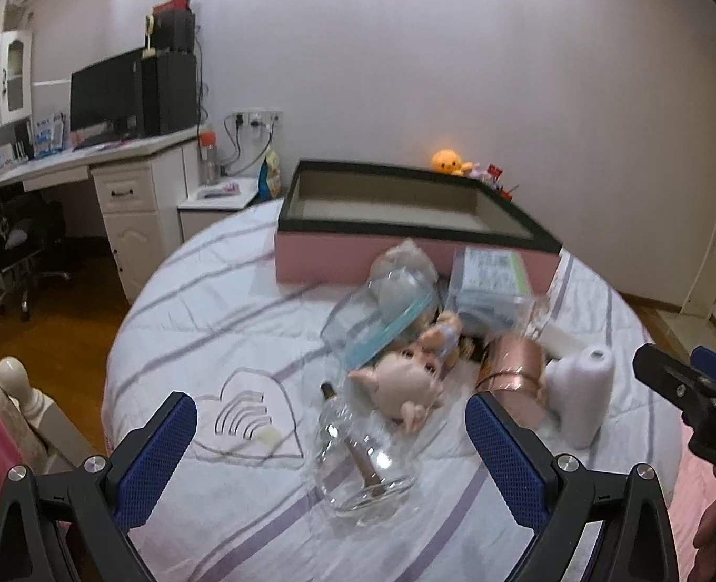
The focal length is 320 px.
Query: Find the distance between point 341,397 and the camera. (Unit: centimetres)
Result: Roughly 18.1 centimetres.
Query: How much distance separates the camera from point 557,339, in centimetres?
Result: 20.9 centimetres from the camera.
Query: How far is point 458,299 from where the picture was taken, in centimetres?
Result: 21.1 centimetres or so.
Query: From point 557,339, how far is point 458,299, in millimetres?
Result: Best guess: 88 millimetres.
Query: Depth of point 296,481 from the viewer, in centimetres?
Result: 13.4 centimetres from the camera.
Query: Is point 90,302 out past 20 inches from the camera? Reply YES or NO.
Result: YES
